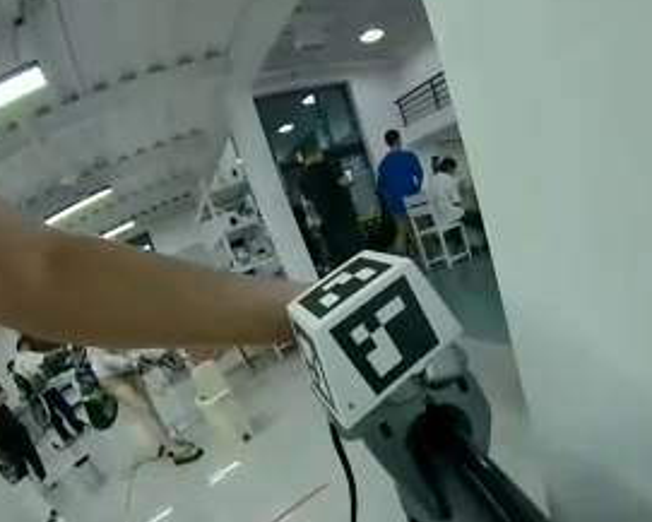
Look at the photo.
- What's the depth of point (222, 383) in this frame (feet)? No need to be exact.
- 8 ft
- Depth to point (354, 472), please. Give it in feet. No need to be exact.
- 5 ft
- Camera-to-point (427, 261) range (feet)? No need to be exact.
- 14 ft
